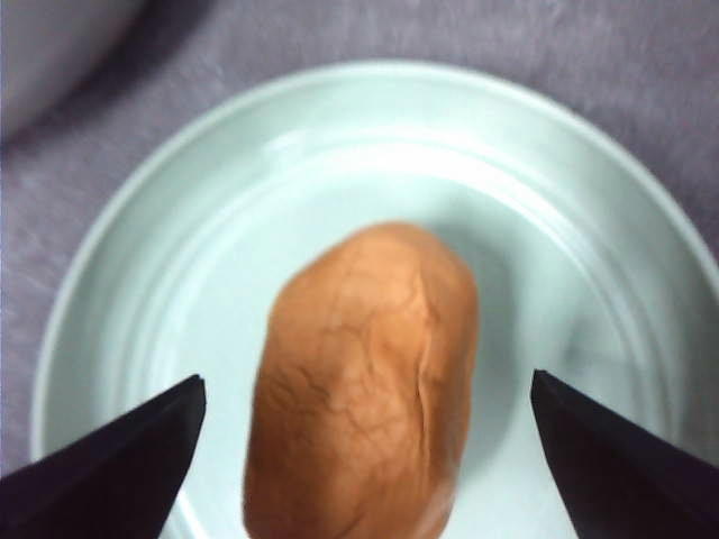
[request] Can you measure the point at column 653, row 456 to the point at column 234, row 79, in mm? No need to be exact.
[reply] 181
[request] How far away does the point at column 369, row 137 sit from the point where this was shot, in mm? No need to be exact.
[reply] 166
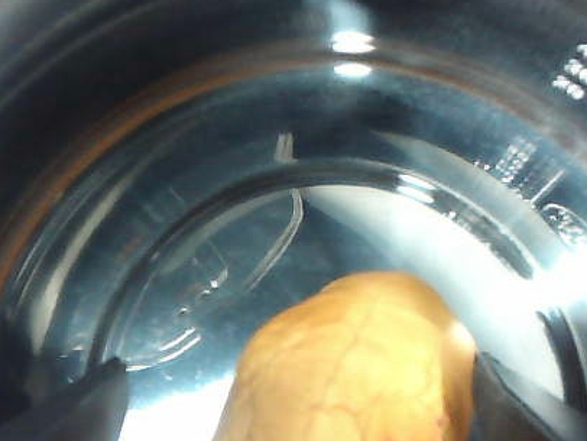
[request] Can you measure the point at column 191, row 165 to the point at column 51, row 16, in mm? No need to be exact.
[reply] 59
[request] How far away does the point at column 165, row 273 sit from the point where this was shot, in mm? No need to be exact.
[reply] 191
